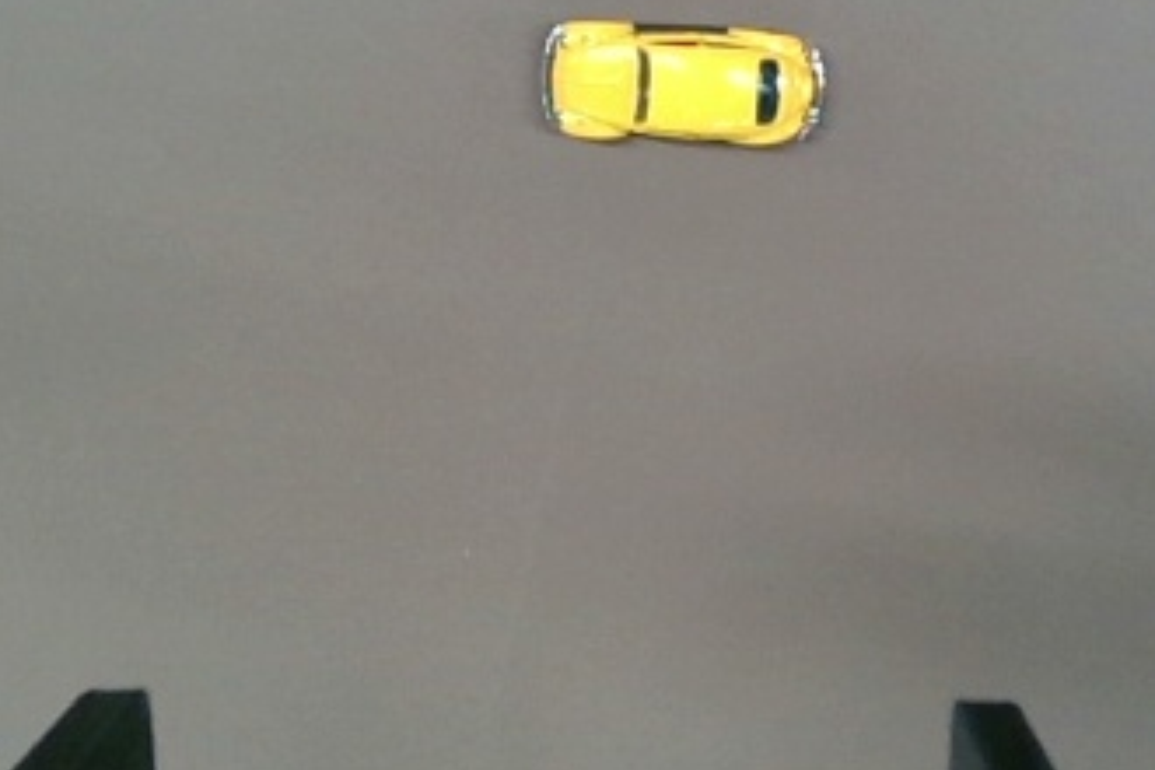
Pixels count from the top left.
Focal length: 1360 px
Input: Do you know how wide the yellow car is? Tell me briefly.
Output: 1.7 inches, roughly.
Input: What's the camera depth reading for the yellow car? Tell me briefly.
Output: The depth is 20.9 inches.
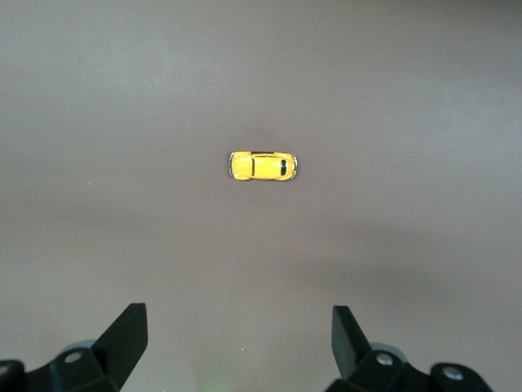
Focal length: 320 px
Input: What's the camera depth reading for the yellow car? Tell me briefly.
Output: The depth is 20.1 inches.
